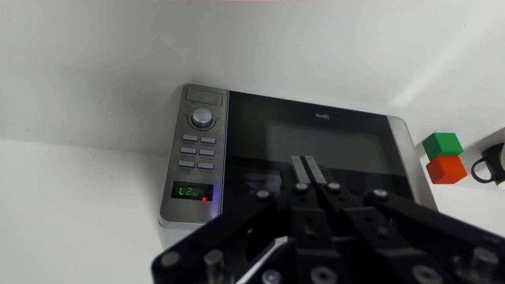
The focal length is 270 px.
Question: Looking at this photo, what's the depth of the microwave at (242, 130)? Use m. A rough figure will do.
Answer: Around 0.44m.

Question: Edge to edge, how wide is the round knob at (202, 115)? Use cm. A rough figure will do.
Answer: Looks like 3cm.

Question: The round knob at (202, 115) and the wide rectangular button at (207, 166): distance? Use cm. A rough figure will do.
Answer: It comes to 8cm.

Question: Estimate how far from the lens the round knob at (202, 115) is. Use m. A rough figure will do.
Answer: That's 0.42m.

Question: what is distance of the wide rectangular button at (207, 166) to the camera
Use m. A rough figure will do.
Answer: 0.39m from the camera.

